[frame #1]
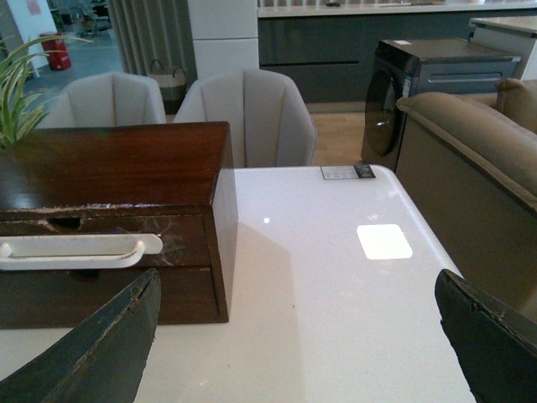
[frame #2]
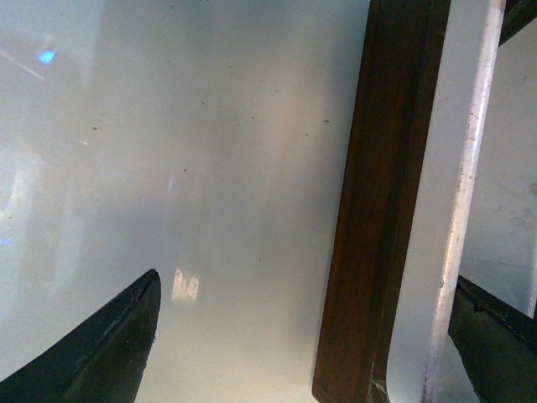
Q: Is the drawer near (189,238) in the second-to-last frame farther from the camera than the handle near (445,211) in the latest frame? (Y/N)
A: Y.
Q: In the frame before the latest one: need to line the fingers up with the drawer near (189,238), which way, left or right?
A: Left.
